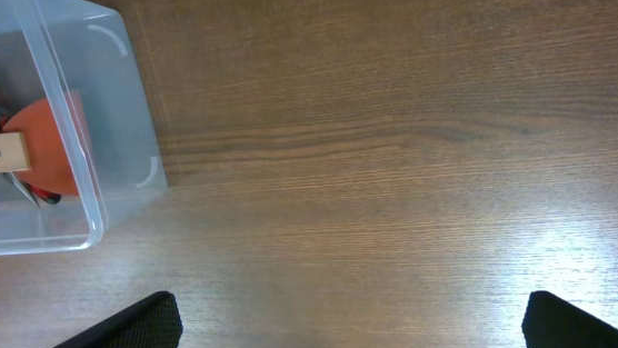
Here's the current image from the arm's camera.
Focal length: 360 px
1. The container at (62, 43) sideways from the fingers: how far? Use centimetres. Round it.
left by 19 cm
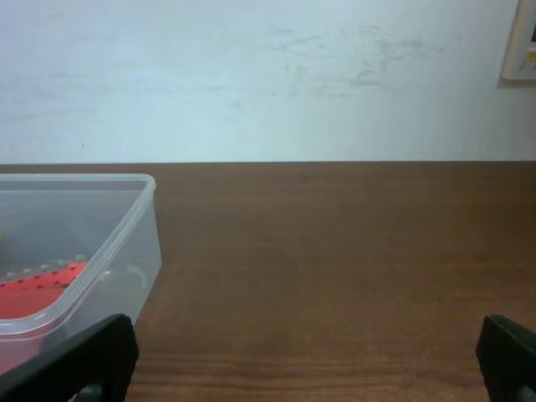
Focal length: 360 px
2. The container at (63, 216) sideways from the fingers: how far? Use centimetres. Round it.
left by 24 cm
